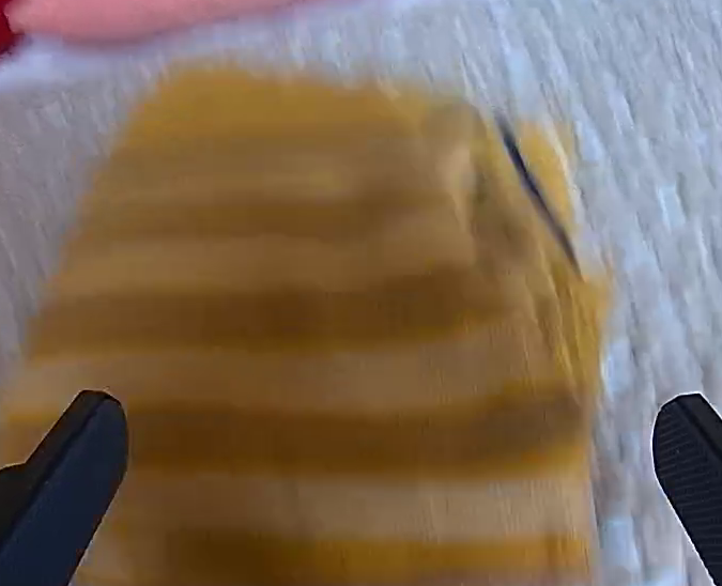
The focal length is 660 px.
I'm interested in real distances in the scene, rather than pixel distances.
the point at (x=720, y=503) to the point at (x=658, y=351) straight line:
15.4 centimeters
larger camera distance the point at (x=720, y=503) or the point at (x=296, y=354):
the point at (x=296, y=354)
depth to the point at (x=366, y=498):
17.2 centimeters
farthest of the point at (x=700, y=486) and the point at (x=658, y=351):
the point at (x=658, y=351)
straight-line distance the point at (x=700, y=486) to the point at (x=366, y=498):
9.9 centimeters
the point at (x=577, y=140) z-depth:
33.7 centimeters
